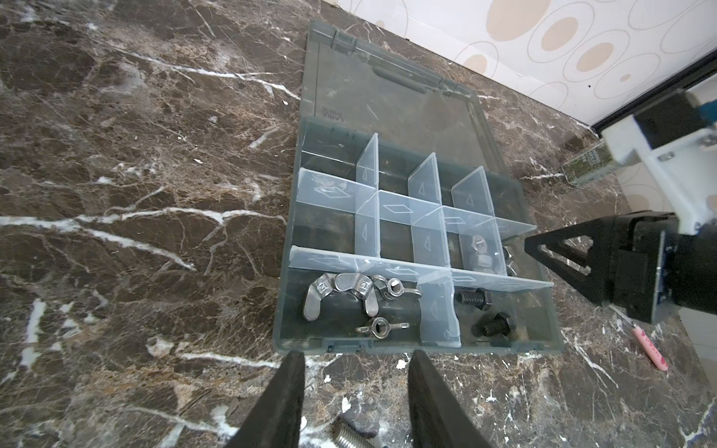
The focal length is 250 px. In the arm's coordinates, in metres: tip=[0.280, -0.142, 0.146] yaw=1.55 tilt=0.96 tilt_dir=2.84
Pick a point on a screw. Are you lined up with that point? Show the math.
Screw: at (501, 325)
Spot straight below the gripper: (290, 358)
Error right in the picture ≈ 0.226 m
Error up in the picture ≈ 0.029 m
Picture right, in the arm's axes = (cos(yaw), sin(yaw)) = (cos(1.55), sin(1.55)) = (0.021, 1.000)
Picture up, in the arm's axes = (-sin(yaw), cos(yaw)) = (-1.000, 0.021)
Move = error right × picture right + error up × picture up = 0.226 × (0.021, 1.000) + 0.029 × (-1.000, 0.021) = (-0.024, 0.227) m
Target = tip + move = (0.280, -0.142) + (-0.024, 0.227) = (0.256, 0.085) m
Distance to move = √((-0.024)² + 0.227²) = 0.228 m
Lined up (within 0.02 m)? 0.228 ≥ 0.02, so no
